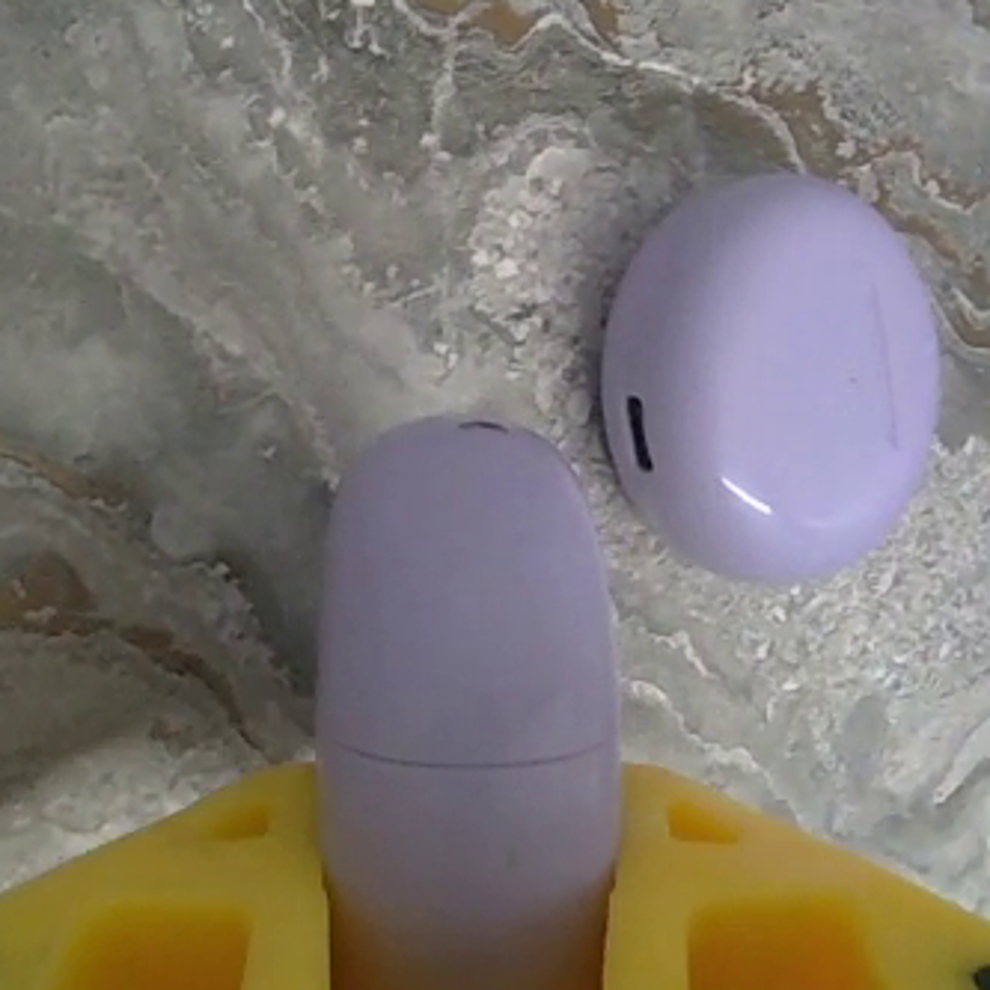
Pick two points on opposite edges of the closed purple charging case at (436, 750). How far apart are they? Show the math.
Physical size: about 1.9 cm
Edges: (319, 750), (619, 750)
Size in pixels = 619 - 319 = 300 px
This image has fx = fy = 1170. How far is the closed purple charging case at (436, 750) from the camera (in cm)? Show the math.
Distance = focal length * physical size / size in pixels = 1170 * 1.9 / 300 = 7.4 cm
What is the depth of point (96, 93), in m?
0.104
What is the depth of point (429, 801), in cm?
6.8
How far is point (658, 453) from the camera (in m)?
0.129
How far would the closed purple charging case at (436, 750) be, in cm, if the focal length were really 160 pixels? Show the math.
Distance = focal length * physical size / size in pixels = 160 * 1.9 / 300 = 1.0 cm
